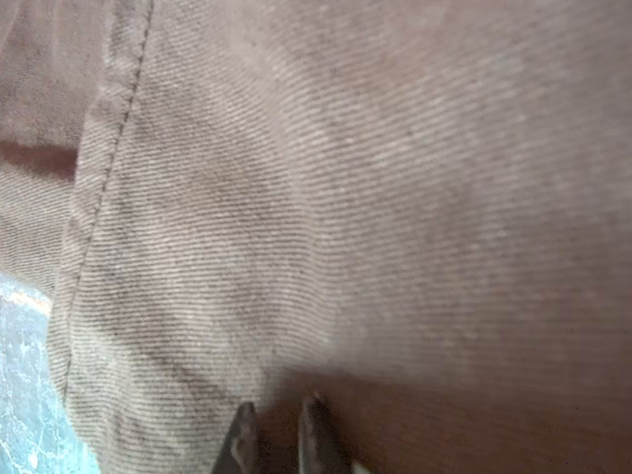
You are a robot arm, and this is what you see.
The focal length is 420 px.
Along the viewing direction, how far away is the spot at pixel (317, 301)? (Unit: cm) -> 9 cm
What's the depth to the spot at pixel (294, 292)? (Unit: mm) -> 94 mm
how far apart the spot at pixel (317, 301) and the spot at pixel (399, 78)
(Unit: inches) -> 2 in
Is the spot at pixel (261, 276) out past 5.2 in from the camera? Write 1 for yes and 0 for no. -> 0
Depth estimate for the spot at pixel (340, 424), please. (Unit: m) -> 0.09 m
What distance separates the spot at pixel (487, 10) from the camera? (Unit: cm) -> 6 cm
